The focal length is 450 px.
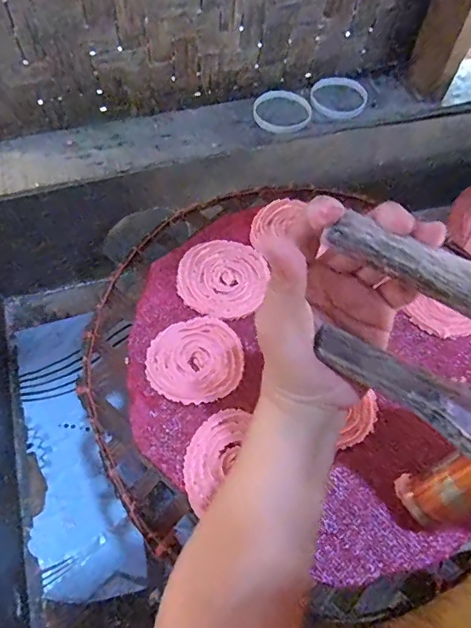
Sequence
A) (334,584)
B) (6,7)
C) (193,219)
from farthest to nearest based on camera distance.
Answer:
(6,7) → (193,219) → (334,584)

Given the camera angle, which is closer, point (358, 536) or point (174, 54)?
point (358, 536)

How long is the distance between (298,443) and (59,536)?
381 mm

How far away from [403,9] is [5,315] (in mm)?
704

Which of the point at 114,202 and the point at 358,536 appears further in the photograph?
the point at 114,202

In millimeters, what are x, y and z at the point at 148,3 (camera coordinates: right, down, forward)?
(-105, -374, 550)

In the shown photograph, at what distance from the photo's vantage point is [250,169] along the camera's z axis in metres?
0.625

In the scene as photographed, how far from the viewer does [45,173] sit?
0.622 m

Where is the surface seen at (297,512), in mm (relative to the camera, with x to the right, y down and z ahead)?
(35, 111, 248)

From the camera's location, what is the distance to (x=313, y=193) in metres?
0.475

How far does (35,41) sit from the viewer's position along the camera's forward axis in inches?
21.66

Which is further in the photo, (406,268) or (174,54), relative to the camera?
(174,54)

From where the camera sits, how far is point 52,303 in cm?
63.8

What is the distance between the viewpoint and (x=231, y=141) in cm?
65.3

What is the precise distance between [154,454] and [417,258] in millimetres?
241

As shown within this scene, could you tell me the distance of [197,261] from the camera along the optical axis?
0.422 meters

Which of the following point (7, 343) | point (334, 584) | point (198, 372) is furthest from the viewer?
point (7, 343)

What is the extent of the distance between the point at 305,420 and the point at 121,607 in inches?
14.78

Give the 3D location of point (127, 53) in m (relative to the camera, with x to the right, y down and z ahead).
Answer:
(-0.141, -0.339, 0.594)

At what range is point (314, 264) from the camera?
254mm

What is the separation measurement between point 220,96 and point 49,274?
372 millimetres

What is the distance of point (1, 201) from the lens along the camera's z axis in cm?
59.1

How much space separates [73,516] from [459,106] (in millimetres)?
824
